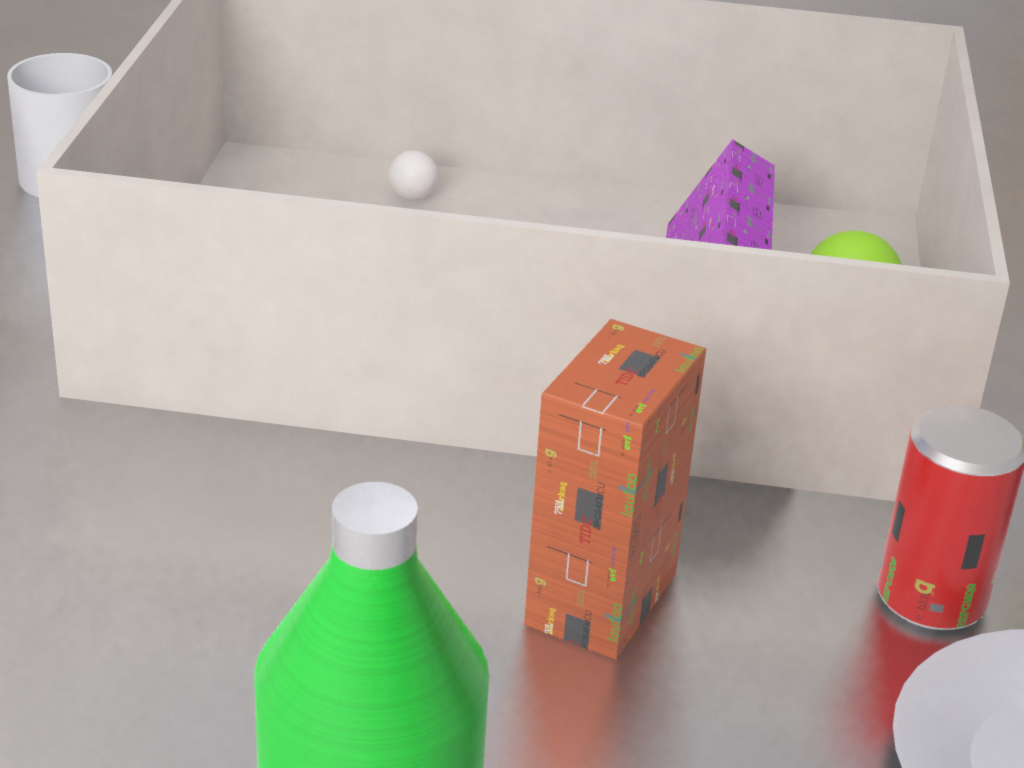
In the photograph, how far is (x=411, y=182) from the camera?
1.45 meters

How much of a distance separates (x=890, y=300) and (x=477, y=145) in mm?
514

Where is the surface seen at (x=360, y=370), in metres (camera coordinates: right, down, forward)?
(-0.099, -0.009, 1.174)

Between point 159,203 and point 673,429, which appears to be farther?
point 159,203

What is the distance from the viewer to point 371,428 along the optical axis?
1198mm

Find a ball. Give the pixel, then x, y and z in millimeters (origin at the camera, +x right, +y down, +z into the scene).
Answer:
(413, 175), at (-79, -167, 1447)

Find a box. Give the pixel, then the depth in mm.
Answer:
(611,485), 969 mm

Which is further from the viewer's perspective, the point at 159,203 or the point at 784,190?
the point at 784,190

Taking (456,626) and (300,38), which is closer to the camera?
(456,626)

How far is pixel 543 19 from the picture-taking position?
4.729ft

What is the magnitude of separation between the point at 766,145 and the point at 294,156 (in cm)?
39.5

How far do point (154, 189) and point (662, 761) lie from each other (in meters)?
0.47

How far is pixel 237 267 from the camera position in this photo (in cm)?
114.3

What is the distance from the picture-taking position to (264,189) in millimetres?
1474

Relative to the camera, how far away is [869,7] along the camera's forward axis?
6.182 ft

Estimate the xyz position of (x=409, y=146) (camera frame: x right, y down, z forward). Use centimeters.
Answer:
(-8.6, -20.0, 152.0)

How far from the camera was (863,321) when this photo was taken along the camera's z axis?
1102mm

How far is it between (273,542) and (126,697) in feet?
0.50

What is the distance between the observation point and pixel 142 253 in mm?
1147
